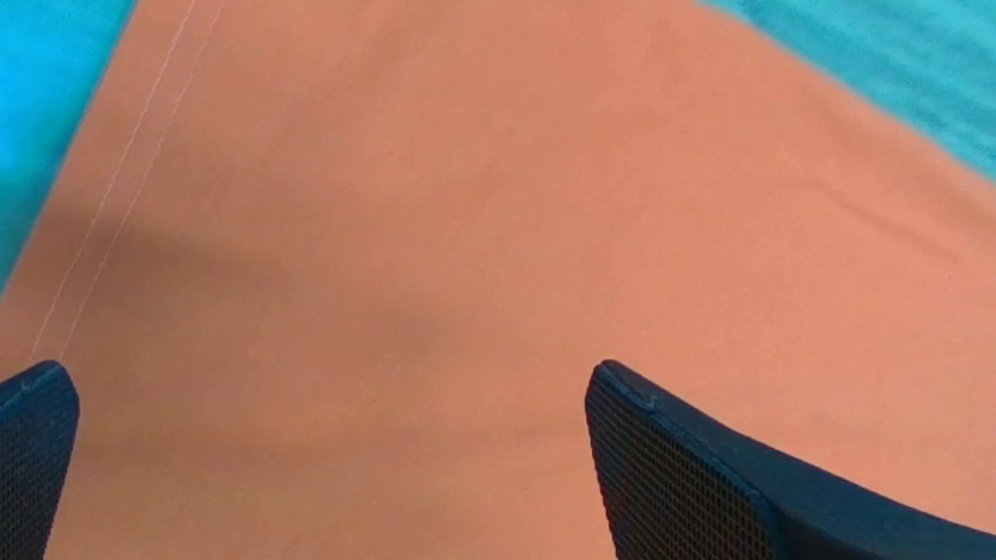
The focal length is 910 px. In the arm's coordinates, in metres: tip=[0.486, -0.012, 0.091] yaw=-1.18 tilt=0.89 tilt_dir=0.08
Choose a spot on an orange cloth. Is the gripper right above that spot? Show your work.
Orange cloth: at (455, 171)
Where the gripper would land: (234, 340)
Offset right in the picture: about 0.058 m
Offset up in the picture: about 0.041 m
Picture right, in the arm's axes = (cos(yaw), sin(yaw)) = (cos(-1.18), sin(-1.18)) = (0.381, -0.925)
Picture up, in the arm's axes = (-sin(yaw), cos(yaw)) = (0.925, 0.381)
Move = offset right * picture right + offset up * picture up = 0.058 * (0.381, -0.925) + 0.041 * (0.925, 0.381) = (0.060, -0.038) m
Target = tip + move = (0.486, -0.012) + (0.060, -0.038) = (0.546, -0.050) m
Length of the move = sqrt(0.060^2 + (-0.038)^2) = 0.071 m
Lined up (within 0.02 m)? 0.071 >= 0.02, so no
